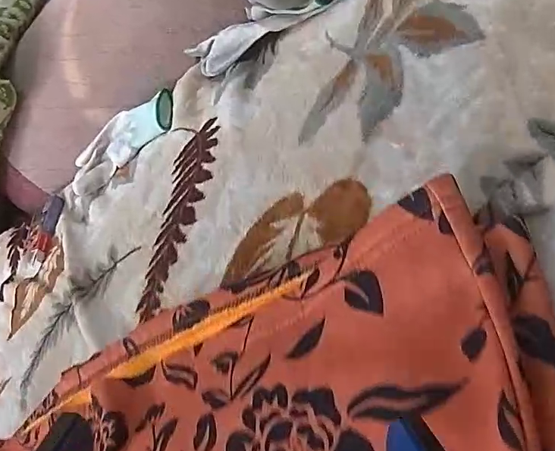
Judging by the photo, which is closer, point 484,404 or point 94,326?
point 484,404

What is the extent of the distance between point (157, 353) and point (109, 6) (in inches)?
17.85

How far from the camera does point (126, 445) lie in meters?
0.25

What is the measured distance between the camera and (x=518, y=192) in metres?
0.20

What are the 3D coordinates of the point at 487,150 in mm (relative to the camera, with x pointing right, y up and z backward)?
(114, 43, -234)

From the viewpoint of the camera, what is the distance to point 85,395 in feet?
1.06

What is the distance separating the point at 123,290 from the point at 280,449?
0.829ft

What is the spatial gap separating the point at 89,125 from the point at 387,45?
0.42m

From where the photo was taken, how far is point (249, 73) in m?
0.45

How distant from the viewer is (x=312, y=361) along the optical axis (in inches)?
8.22

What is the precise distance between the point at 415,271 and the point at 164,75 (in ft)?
1.48

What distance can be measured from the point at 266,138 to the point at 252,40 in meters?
0.13

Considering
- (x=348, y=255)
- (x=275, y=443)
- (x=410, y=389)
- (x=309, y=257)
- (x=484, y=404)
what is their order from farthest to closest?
1. (x=309, y=257)
2. (x=348, y=255)
3. (x=275, y=443)
4. (x=410, y=389)
5. (x=484, y=404)

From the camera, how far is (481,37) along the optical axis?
0.27 m

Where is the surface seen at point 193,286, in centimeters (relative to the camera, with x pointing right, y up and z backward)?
(-6.2, -4.5, -34.2)

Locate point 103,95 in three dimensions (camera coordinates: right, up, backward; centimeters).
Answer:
(-22.3, 17.6, -56.9)

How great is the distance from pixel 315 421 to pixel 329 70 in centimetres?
28.0

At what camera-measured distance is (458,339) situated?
0.17 m

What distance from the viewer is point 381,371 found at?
18.3 centimetres

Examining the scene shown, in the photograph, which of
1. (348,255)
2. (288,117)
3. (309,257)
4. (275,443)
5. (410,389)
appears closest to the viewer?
(410,389)

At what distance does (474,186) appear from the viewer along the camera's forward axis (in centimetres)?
23.0

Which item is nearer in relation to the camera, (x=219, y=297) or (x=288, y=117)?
(x=219, y=297)

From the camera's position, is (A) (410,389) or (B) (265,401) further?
(B) (265,401)
